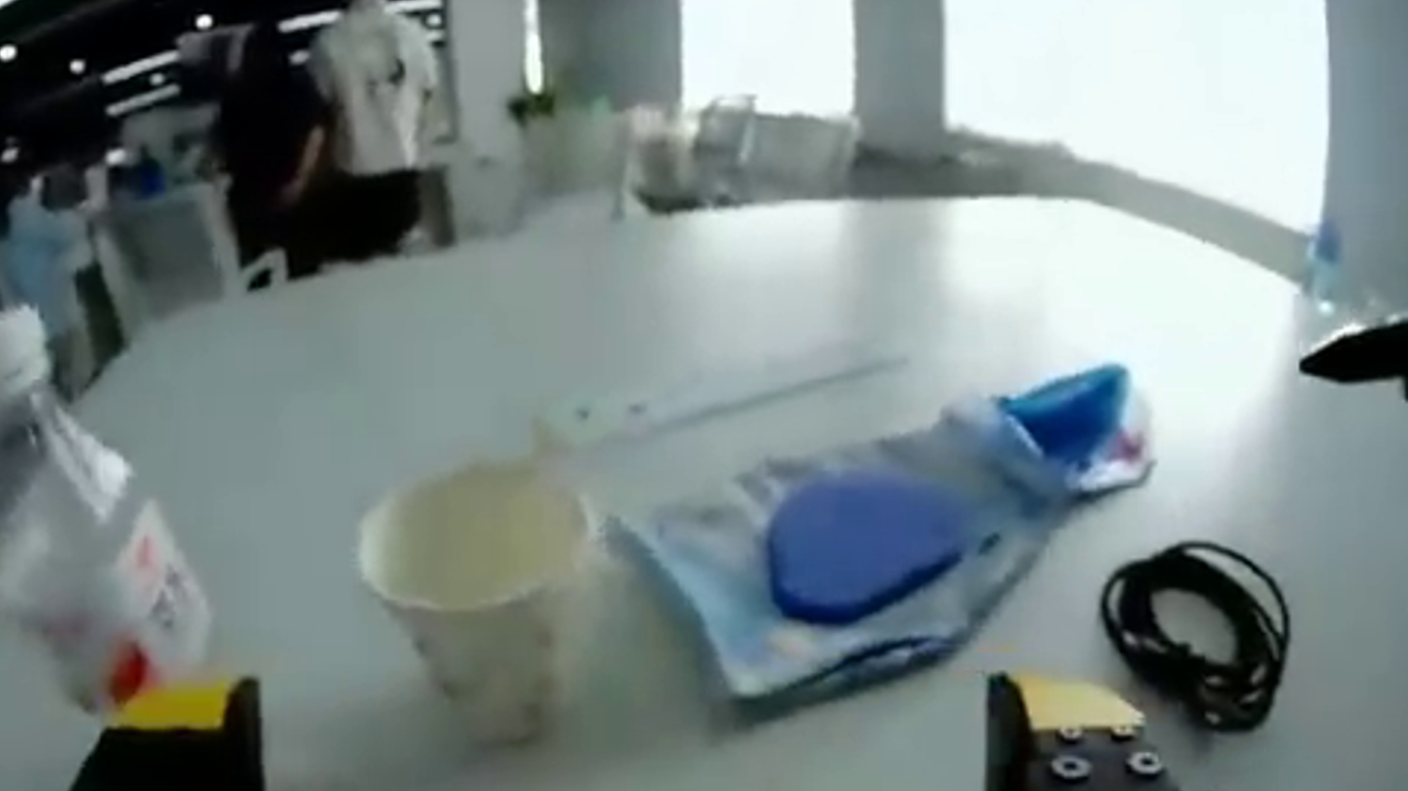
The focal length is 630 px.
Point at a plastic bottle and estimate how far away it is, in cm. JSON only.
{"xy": [95, 574], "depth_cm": 11.5}
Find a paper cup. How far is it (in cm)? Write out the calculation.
Position in the image: (471, 554)
Endpoints: (434, 481), (560, 669)
Span in pixels = sqrt((560 - 434)**2 + (669 - 481)**2) = 226 px
Physical span ~ 7.2 cm
Depth = focal length * physical span / span in pixels = 630 * 7.2 / 226 = 20.1 cm
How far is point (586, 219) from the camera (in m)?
2.12
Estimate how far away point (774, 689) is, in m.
0.19
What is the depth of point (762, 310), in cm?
56.5
